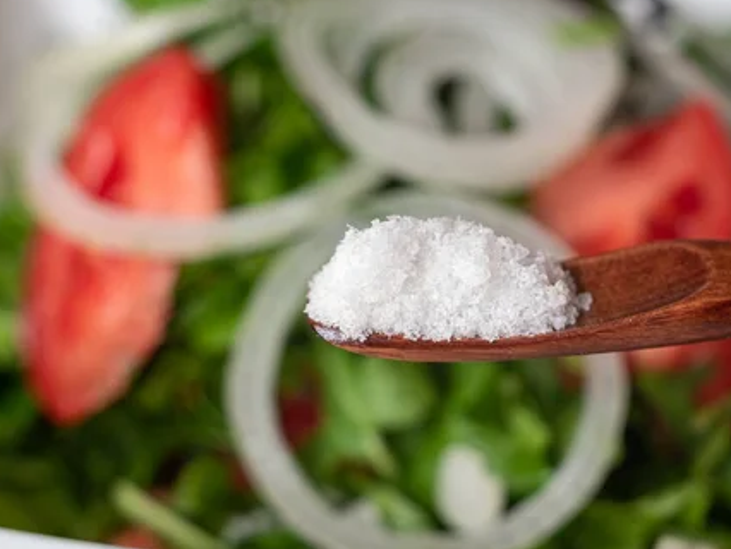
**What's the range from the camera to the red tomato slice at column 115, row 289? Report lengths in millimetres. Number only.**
258

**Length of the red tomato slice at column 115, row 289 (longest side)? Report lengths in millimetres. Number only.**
61

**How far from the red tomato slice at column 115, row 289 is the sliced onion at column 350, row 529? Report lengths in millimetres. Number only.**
56

